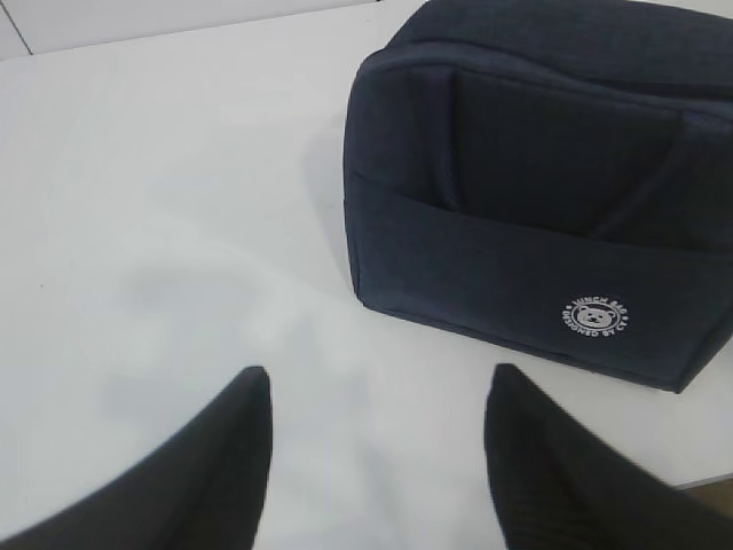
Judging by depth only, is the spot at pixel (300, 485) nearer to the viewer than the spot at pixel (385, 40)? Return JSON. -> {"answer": true}
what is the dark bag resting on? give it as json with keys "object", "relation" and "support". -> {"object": "dark bag", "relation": "on", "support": "white table"}
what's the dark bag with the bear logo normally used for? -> carrying food
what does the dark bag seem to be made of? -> fabric
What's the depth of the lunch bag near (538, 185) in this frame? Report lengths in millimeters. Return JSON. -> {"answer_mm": 273}
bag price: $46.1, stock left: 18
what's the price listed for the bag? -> the bag is listed at $46.1.
